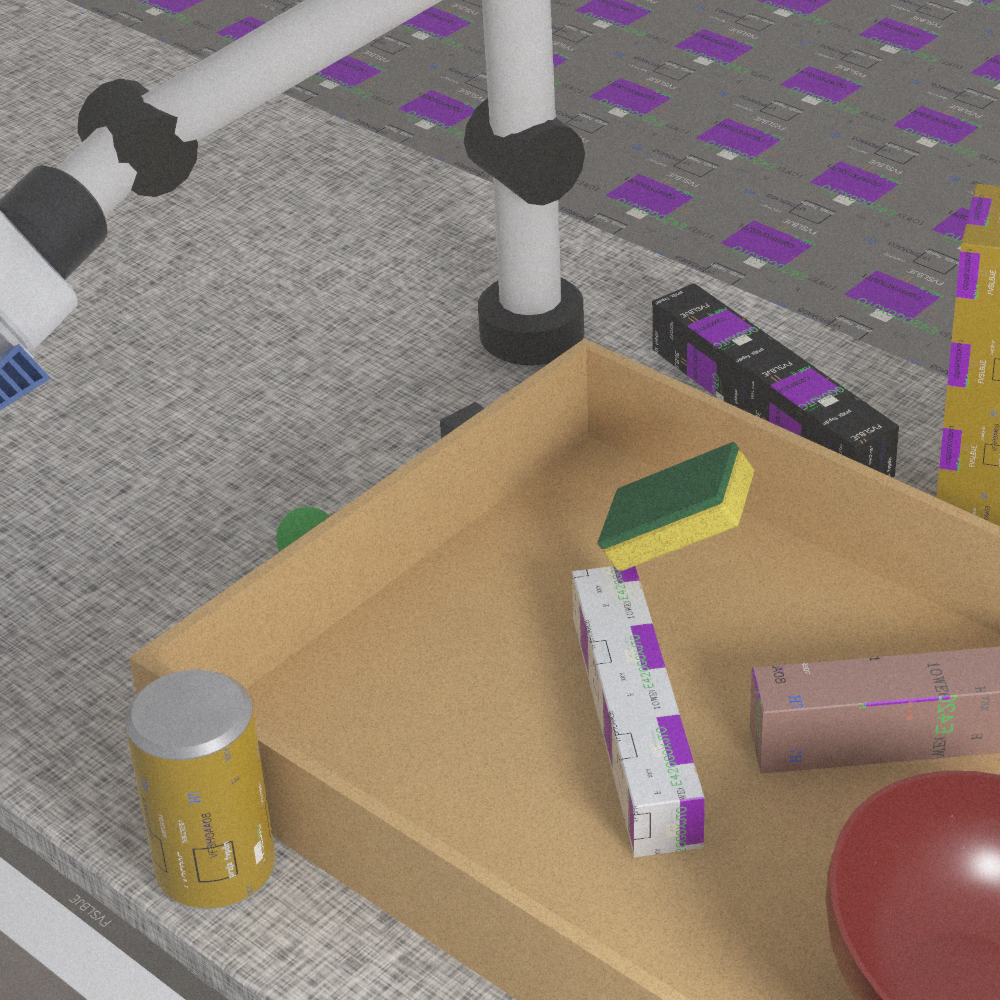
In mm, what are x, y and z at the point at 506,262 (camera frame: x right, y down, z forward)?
(5, -165, 1582)

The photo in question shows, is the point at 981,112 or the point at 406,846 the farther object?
the point at 981,112

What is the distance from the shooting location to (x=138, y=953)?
7.112 ft

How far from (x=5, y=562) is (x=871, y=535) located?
1.813 ft

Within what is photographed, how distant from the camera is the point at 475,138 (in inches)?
60.58

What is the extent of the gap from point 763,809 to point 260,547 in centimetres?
39.0

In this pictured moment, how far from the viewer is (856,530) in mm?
1407

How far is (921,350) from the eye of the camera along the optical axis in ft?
9.482

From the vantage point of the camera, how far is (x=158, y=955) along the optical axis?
2165 millimetres

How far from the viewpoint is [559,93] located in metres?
3.462

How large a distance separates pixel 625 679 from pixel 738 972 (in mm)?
192

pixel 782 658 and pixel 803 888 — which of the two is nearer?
pixel 803 888

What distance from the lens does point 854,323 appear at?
2944 millimetres

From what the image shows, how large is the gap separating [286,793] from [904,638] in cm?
39.2

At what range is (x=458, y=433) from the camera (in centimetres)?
142.8

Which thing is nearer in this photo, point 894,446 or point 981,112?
point 894,446

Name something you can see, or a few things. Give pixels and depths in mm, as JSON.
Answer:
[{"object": "can", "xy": [201, 788], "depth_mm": 1165}, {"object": "box", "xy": [637, 713], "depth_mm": 1270}]

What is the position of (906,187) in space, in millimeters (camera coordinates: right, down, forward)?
(573, -441, 3203)
